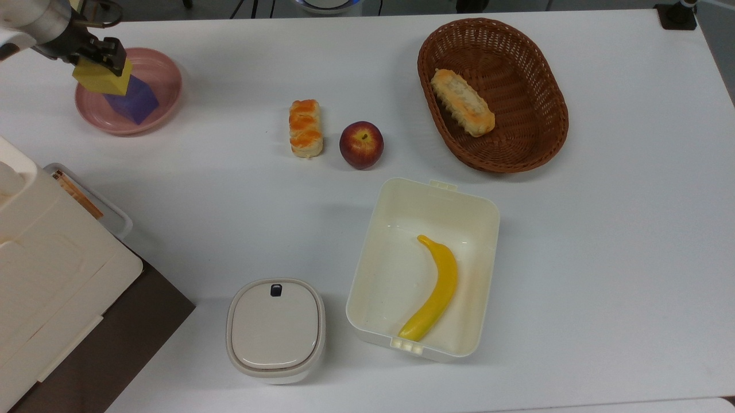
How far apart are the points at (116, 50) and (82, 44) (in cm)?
4.5
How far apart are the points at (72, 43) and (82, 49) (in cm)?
4.2
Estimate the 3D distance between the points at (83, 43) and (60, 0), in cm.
8.5
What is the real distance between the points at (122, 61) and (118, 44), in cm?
4.8
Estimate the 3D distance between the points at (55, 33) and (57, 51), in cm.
5.0
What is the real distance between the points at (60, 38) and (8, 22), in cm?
7.5
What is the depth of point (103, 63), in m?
0.799
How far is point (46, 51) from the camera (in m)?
0.714
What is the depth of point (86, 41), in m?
0.737
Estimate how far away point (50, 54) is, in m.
0.721
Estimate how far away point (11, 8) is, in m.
0.596
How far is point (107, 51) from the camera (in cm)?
77.0
